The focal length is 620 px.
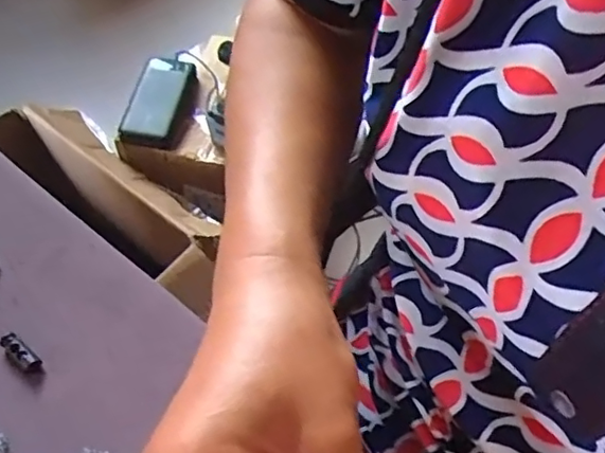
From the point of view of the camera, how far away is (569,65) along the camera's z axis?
18.5 centimetres

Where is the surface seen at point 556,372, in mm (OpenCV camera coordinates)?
(84, 48, 206)

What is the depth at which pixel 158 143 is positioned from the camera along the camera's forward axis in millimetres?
868

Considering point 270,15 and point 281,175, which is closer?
point 281,175

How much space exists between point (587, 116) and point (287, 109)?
0.148 metres

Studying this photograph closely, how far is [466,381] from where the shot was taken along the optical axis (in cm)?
26.7

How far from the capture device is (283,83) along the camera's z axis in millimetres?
311

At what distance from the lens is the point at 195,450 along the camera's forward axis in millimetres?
184

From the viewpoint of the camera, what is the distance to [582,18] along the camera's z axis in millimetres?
179

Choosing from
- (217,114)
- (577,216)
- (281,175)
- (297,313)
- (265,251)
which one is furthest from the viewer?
(217,114)

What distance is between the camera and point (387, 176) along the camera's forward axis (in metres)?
0.245

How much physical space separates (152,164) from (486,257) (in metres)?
0.733

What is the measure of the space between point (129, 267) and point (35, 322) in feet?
0.185

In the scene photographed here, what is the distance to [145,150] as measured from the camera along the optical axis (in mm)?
874

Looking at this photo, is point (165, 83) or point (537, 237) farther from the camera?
point (165, 83)

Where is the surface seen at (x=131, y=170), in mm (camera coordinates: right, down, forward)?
(-235, -76, 857)

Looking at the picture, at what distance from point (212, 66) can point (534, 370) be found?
0.837m

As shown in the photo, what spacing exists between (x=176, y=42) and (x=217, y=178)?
3.589 ft

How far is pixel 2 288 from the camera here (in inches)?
13.31

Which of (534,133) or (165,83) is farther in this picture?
(165,83)

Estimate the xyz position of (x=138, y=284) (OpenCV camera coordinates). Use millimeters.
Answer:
(-89, 31, 336)

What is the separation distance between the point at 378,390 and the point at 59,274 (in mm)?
190

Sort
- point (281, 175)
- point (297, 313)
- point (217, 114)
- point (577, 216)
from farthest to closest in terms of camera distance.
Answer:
point (217, 114) → point (281, 175) → point (297, 313) → point (577, 216)
